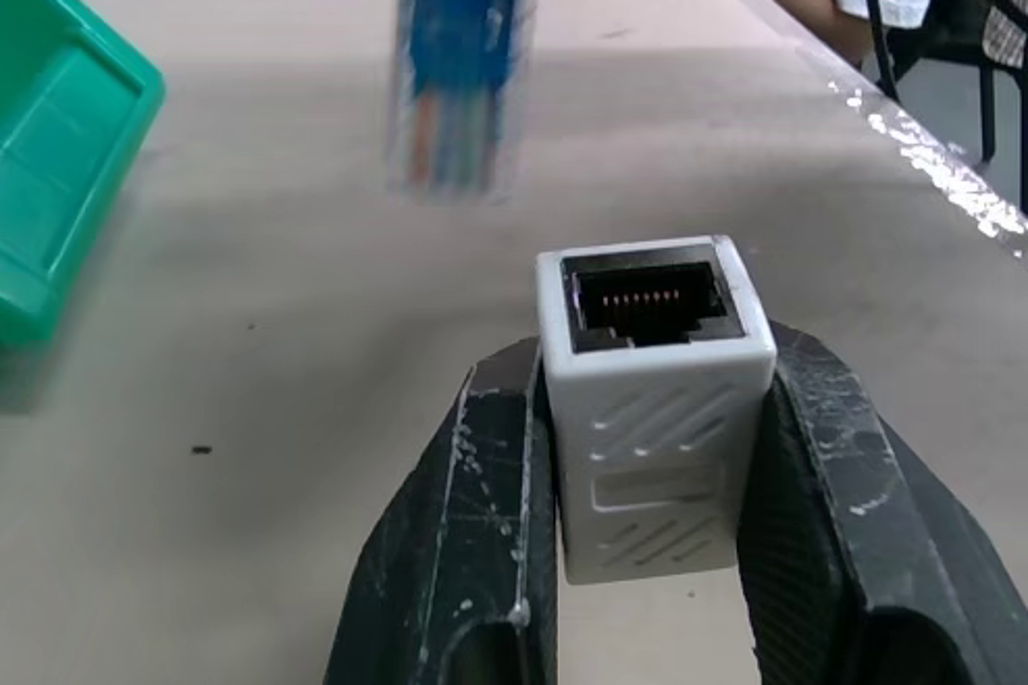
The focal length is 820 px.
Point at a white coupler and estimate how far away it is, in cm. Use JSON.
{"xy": [650, 402], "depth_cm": 7.7}
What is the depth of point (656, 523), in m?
0.09
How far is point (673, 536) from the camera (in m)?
0.09
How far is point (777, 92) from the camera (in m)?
0.35
